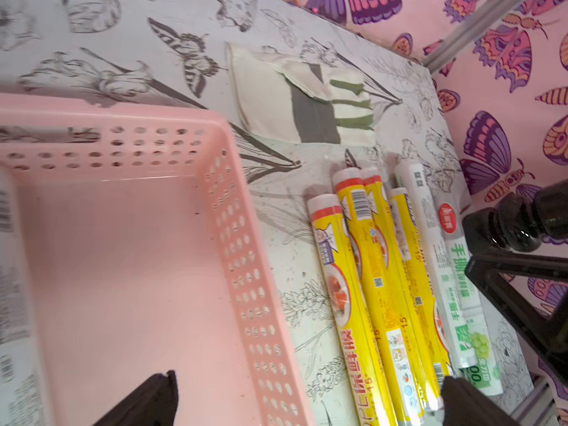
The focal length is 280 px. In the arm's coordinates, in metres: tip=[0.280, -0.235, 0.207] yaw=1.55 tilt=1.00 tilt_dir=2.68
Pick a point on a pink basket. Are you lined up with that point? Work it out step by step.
Pink basket: pixel (156, 293)
Spot straight below the gripper: (186, 372)
Gap right in the image ≈ -0.034 m
Gap up in the image ≈ 0.059 m
Image right, in the arm's axes = (cos(yaw), sin(yaw)) = (cos(1.55), sin(1.55)) = (0.021, 1.000)
Image up, in the arm's axes = (-sin(yaw), cos(yaw)) = (-1.000, 0.021)
Move = gap right * image right + gap up * image up = -0.034 * (0.021, 1.000) + 0.059 * (-1.000, 0.021) = (-0.060, -0.033) m
New position = tip + move = (0.280, -0.235) + (-0.060, -0.033) = (0.220, -0.268) m
Distance to move = sqrt((-0.060)^2 + (-0.033)^2) = 0.068 m
Lined up (within 0.02 m)? 0.068 >= 0.02, so no
